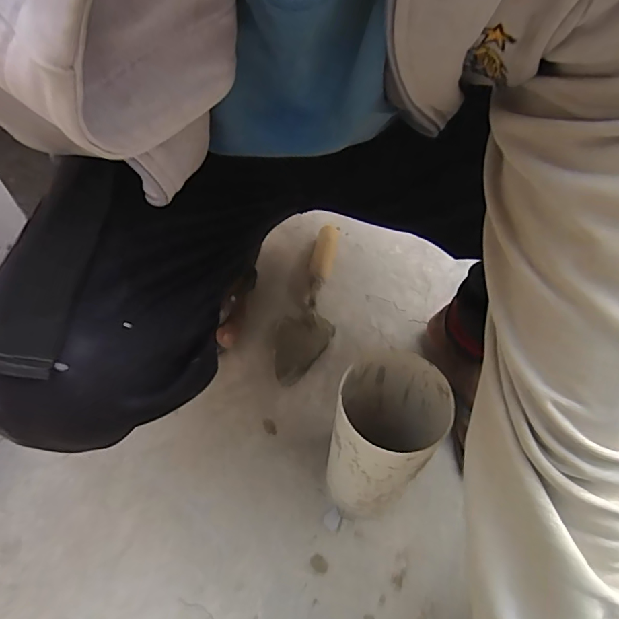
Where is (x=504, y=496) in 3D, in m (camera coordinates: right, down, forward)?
(0.103, 0.099, 0.244)

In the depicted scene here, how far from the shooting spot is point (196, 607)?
1.559ft

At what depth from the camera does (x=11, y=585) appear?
1.600 feet

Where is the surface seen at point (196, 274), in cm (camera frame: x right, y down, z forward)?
(-7.9, -2.4, 32.2)

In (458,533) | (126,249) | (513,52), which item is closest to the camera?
(513,52)

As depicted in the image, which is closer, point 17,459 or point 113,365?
point 113,365

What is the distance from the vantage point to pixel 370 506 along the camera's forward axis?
1.527ft

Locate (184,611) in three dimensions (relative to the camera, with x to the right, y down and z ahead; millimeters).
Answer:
(-128, 310, 475)

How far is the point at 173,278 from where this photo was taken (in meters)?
0.30

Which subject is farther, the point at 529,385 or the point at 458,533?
the point at 458,533

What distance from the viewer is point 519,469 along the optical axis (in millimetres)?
229

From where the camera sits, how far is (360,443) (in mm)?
350

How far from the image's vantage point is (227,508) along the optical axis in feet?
1.74

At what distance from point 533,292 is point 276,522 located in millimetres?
426

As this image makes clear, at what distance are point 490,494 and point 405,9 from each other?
23.4 cm

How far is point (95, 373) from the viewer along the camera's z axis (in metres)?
0.25

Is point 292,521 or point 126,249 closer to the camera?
point 126,249

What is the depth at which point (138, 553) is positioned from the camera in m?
0.51

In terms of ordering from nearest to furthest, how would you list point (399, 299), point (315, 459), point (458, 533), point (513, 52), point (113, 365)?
point (513, 52) < point (113, 365) < point (458, 533) < point (315, 459) < point (399, 299)

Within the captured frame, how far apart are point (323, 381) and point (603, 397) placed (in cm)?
45.0

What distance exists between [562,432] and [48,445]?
10.98 inches

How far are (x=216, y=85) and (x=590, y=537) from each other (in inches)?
10.88

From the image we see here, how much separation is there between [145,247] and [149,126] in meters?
0.12
